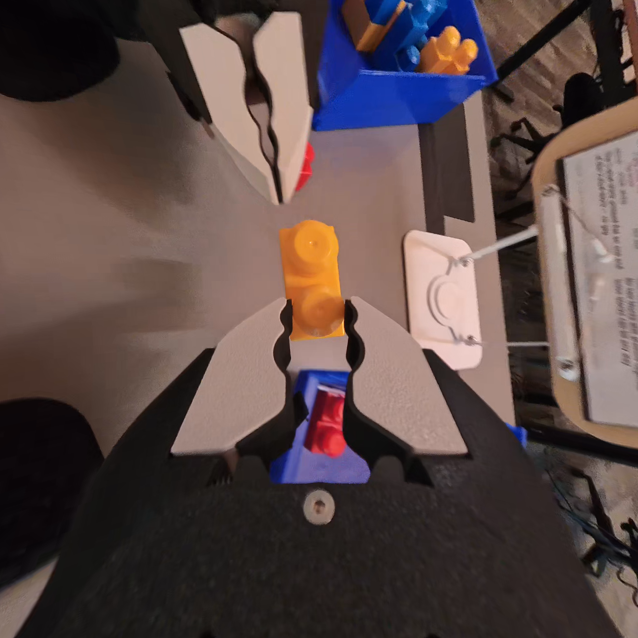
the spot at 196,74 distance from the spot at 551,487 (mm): 2608
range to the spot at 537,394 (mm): 1666
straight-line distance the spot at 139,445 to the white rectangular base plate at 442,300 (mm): 442
